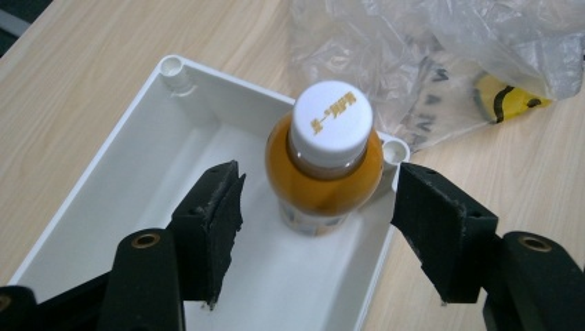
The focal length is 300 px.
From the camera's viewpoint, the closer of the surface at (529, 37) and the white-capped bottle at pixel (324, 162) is the white-capped bottle at pixel (324, 162).
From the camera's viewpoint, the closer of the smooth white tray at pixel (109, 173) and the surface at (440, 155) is the smooth white tray at pixel (109, 173).
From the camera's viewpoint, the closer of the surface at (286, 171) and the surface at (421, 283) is the surface at (286, 171).
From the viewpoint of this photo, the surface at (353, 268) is 24.1 cm away.
